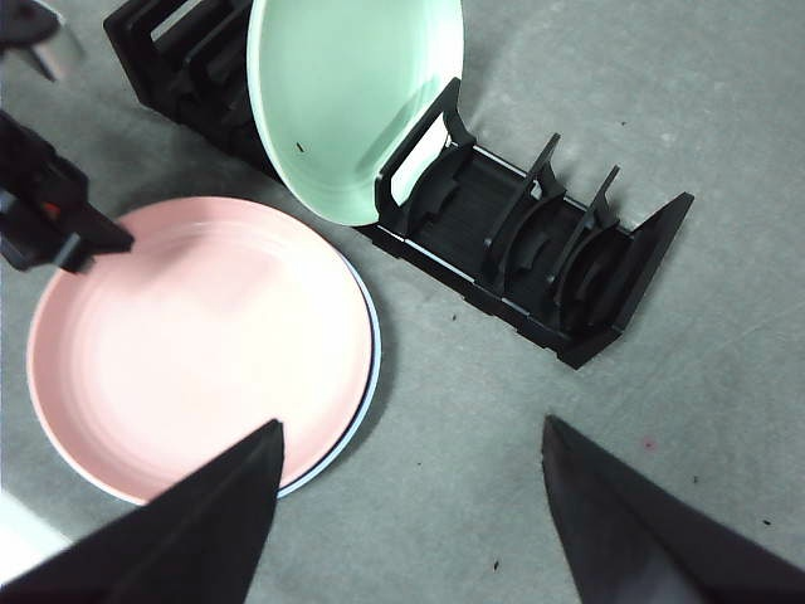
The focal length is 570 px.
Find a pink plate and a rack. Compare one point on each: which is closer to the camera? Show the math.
Pink plate: at (230, 326), depth ≈ 39.0 cm
Rack: at (557, 269), depth ≈ 34.6 cm
Depths: 34.6 < 39.0
Answer: rack
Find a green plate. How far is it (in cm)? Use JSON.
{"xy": [345, 72], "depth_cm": 37.6}
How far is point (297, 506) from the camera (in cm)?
35.7
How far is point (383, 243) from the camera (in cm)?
42.5
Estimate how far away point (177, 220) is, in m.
0.396
